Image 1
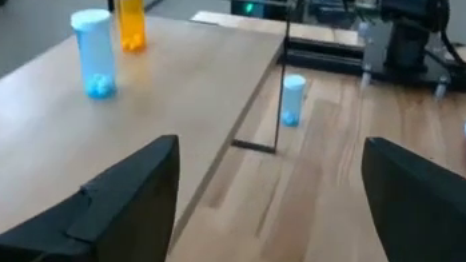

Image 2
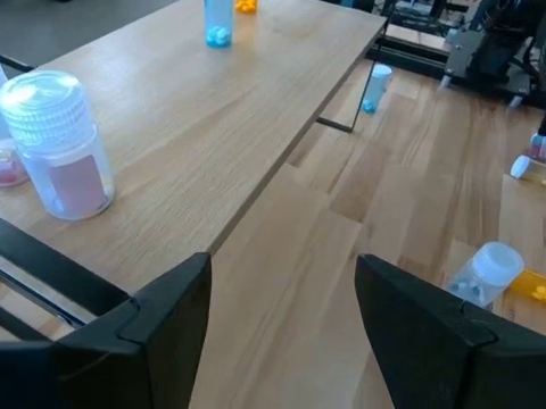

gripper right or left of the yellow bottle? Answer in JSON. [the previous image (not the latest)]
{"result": "right"}
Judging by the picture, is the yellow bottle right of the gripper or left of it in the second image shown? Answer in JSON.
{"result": "right"}
